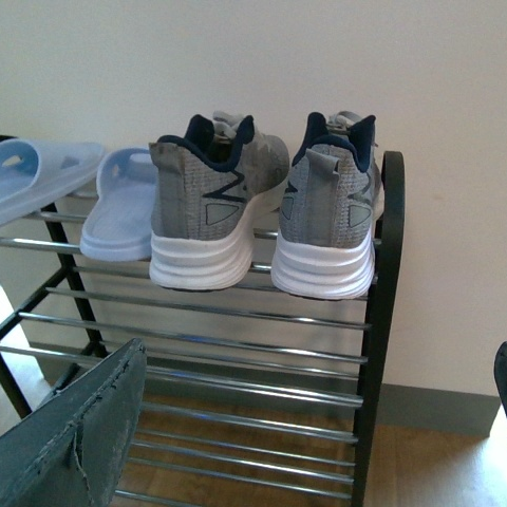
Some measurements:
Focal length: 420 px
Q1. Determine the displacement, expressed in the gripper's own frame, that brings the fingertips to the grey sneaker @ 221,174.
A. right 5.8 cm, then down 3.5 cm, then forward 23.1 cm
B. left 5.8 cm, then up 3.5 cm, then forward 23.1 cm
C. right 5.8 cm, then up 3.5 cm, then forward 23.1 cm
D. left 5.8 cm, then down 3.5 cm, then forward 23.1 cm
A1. D.

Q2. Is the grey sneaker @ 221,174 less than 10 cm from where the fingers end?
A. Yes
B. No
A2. B.

